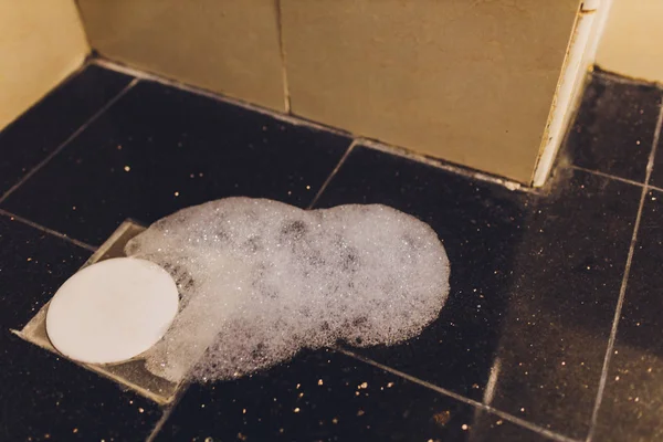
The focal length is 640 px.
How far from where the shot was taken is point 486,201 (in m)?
0.95

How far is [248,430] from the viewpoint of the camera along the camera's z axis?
2.37 feet

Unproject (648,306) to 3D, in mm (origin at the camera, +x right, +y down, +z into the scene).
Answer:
(403, 109, 815)

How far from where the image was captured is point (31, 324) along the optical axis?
0.82m

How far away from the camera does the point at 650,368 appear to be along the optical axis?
76 centimetres

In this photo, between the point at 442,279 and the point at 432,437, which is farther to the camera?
the point at 442,279

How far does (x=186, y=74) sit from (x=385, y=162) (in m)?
0.40

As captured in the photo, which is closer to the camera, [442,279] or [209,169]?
[442,279]

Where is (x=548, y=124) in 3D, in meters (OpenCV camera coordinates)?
(0.30, -0.13, 0.89)

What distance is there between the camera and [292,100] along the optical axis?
107 centimetres

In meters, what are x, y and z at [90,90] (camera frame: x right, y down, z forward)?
(-0.44, -0.24, 1.16)

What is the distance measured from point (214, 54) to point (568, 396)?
0.75 m

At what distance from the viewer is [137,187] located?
991mm

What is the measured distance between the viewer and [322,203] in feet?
3.14

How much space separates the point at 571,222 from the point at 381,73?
0.35m

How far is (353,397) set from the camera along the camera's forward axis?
746 millimetres

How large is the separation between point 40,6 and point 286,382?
760mm

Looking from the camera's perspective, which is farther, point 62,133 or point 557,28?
point 62,133

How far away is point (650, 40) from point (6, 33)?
1.06 m

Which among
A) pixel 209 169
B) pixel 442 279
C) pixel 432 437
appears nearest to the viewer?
pixel 432 437

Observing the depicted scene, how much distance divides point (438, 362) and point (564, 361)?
151 millimetres

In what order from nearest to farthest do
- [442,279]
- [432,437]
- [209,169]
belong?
1. [432,437]
2. [442,279]
3. [209,169]

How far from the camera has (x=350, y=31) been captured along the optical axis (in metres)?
0.92
